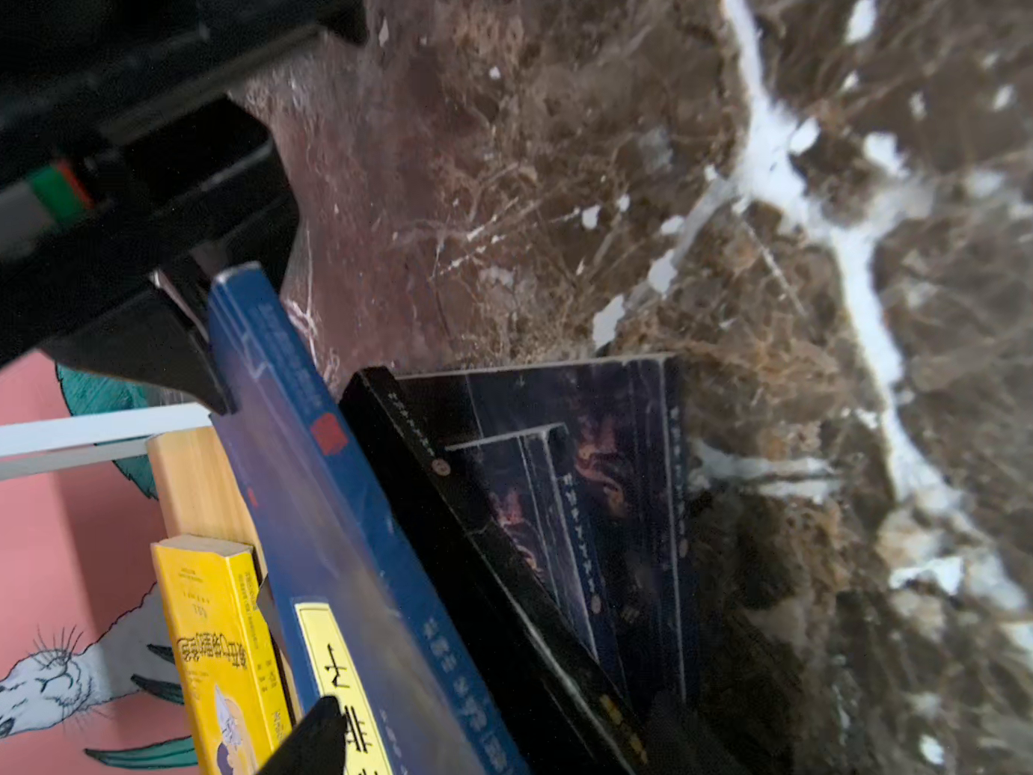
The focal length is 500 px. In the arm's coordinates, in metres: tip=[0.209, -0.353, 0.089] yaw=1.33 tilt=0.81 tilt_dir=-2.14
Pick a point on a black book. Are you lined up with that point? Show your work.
Black book: pixel (574, 731)
Going straight down, the gripper lands at: (655, 591)
Gap right in the image: about -0.005 m
Gap up in the image: about -0.027 m
Image right, in the arm's axes = (cos(yaw), sin(yaw)) = (cos(1.33), sin(1.33)) = (0.238, 0.971)
Image up, in the arm's axes = (-sin(yaw), cos(yaw)) = (-0.971, 0.238)
Move = gap right * image right + gap up * image up = -0.005 * (0.238, 0.971) + (-0.027) * (-0.971, 0.238) = (0.025, -0.011) m
Target = tip + move = (0.209, -0.353) + (0.025, -0.011) = (0.234, -0.364) m
Distance to move = sqrt(0.025^2 + (-0.011)^2) = 0.027 m
Lined up (within 0.02 m)? 0.027 >= 0.02, so no
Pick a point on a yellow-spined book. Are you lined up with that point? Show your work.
Yellow-spined book: pixel (225, 659)
Going straight down, the gripper lands at: (655, 591)
Gap right in the image: about -0.244 m
Gap up in the image: about -0.120 m
Image right, in the arm's axes = (cos(yaw), sin(yaw)) = (cos(1.33), sin(1.33)) = (0.238, 0.971)
Image up, in the arm's axes = (-sin(yaw), cos(yaw)) = (-0.971, 0.238)
Move = gap right * image right + gap up * image up = -0.244 * (0.238, 0.971) + (-0.120) * (-0.971, 0.238) = (0.058, -0.265) m
Target = tip + move = (0.209, -0.353) + (0.058, -0.265) = (0.267, -0.618) m
Distance to move = sqrt(0.058^2 + (-0.265)^2) = 0.271 m
Lined up (within 0.02 m)? 0.271 >= 0.02, so no
